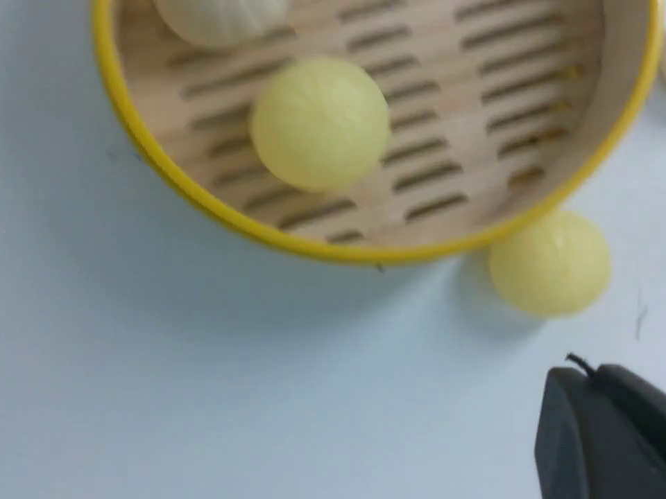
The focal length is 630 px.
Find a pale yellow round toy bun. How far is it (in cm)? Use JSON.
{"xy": [549, 260], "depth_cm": 26.9}
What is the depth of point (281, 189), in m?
0.265
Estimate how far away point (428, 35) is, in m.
0.275
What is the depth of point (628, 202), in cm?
31.7
